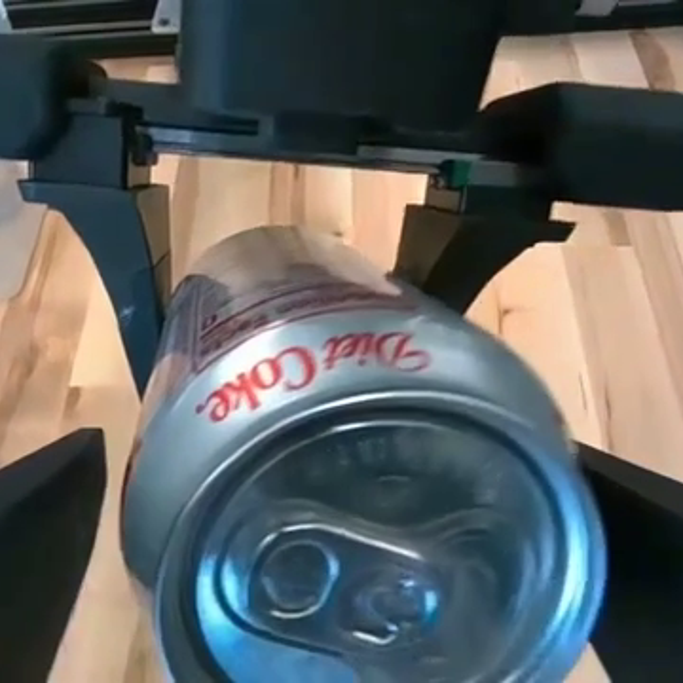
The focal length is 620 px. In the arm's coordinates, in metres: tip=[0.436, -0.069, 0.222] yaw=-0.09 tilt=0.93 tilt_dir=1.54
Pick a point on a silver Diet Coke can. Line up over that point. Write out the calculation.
Silver Diet Coke can: pixel (369, 513)
Where the gripper would land: (316, 454)
Error right in the image ~ 0.007 m
Error up in the image ~ -0.018 m
Image right, in the arm's axes = (cos(yaw), sin(yaw)) = (cos(-0.09), sin(-0.09)) = (0.996, -0.090)
Image up, in the arm's axes = (-sin(yaw), cos(yaw)) = (0.090, 0.996)
Move = error right * image right + error up * image up = 0.007 * (0.996, -0.090) + (-0.018) * (0.090, 0.996) = (0.005, -0.019) m
New position = tip + move = (0.436, -0.069) + (0.005, -0.019) = (0.441, -0.088) m
Length of the move = sqrt(0.005**2 + (-0.019)**2) = 0.01965 m
Lined up to begin with (within 0.02 m)? 0.01965 < 0.02, so yes
